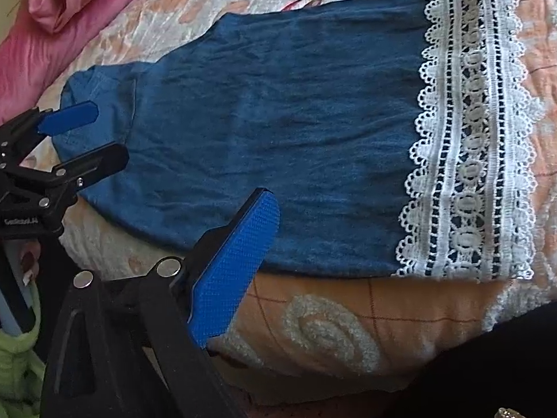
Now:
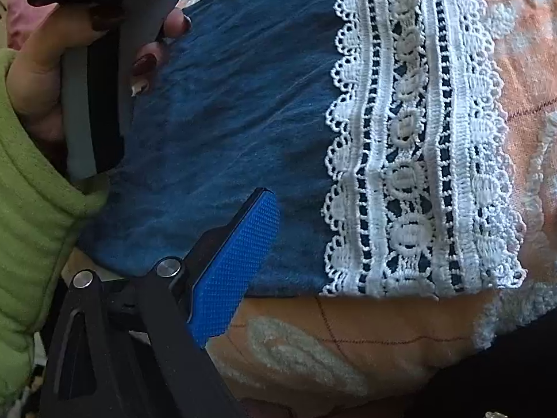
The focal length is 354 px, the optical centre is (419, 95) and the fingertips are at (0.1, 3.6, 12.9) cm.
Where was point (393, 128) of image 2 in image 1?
[461, 170]
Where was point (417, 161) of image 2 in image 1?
[478, 194]
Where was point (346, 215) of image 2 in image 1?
[420, 222]
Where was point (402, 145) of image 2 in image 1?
[467, 182]
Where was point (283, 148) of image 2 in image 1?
[367, 168]
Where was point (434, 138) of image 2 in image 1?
[492, 182]
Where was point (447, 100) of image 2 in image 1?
[501, 159]
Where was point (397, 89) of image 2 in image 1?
[464, 144]
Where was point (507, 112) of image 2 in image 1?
[533, 173]
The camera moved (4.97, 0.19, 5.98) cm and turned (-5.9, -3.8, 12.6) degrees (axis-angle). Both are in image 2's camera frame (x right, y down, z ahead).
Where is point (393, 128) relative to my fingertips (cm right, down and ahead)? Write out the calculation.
In image 1: (461, 170)
Lens distortion: small
Corrected for the turn = (461, 170) rotated by (5.9, 3.8, -12.6) degrees = (495, 120)
Shift in x = 495 - 393 = 102 px
Pixels from centre = 495 - 419 = 76 px
Depth = (focal length × move right - pixels from centre × move ahead) / shift = (354 × 4.97 - 76 × 5.98) / 102 = (1759.38 - 454.48) / 102 = 1304.9 / 102 = 12.8 cm
Right of the camera = (x - centre x) × depth / focal length = (393 - 419) × 12.8 / 354 = -0.9 cm
Down from the camera = (y - centre y) × depth / focal length = (128 - 95) × 12.8 / 354 = 1.2 cm
From the fingertips = (right, down, depth) - fingertips = (-0.9, 1.2, 12.8) - (0.1, 3.6, 12.9) = (-1.0, -2.4, -0.1) cm
If I closed now, would that point be between the fingertips? no
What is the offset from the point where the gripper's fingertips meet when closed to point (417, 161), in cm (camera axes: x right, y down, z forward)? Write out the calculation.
In image 1: (478, 194)
Lens distortion: small
Corrected for the turn = (478, 194) rotated by (5.9, 3.8, -12.6) degrees = (517, 140)
Shift in x = 517 - 417 = 100 px
Pixels from centre = 517 - 419 = 98 px
Depth = (focal length × move right - pixels from centre × move ahead) / shift = (354 × 4.97 - 98 × 5.98) / 100 = (1759.38 - 586.04) / 100 = 1173.34 / 100 = 11.7 cm
Right of the camera = (x - centre x) × depth / focal length = (417 - 419) × 11.7 / 354 = -0.1 cm
Down from the camera = (y - centre y) × depth / focal length = (161 - 95) × 11.7 / 354 = 2.2 cm
From the fingertips = (right, down, depth) - fingertips = (-0.1, 2.2, 11.7) - (0.1, 3.6, 12.9) = (-0.2, -1.4, -1.2) cm
If I closed now, would that point be between the fingertips? maybe
